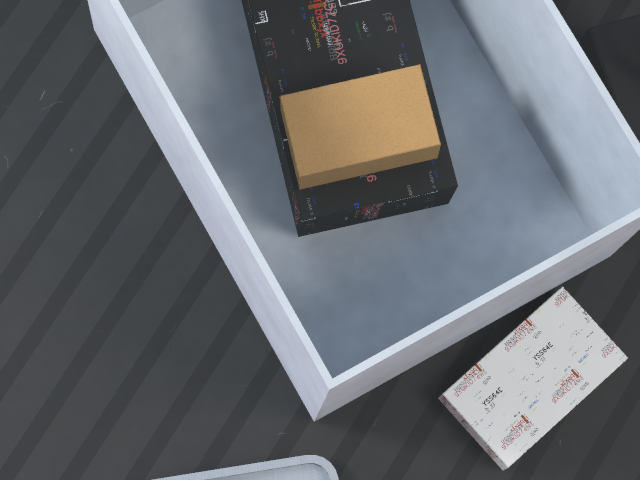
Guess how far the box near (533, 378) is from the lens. 1.47 m
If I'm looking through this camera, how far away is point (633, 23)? 1.43 m
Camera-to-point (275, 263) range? 1.51 m
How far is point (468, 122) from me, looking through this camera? 1.55 m
